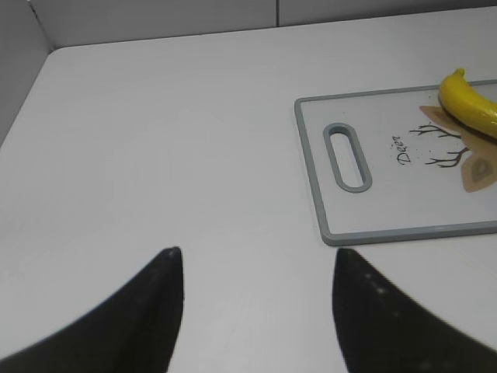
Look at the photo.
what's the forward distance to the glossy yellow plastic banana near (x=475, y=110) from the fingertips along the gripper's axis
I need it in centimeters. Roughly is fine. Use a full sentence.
Ignoring sideways offset, the glossy yellow plastic banana near (x=475, y=110) is ahead of the fingertips along the gripper's pointing direction by 34 cm.

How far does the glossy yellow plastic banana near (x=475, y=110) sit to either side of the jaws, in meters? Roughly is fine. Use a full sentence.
In the left-right direction, the glossy yellow plastic banana near (x=475, y=110) is displaced from the claw by 0.25 m to the right.

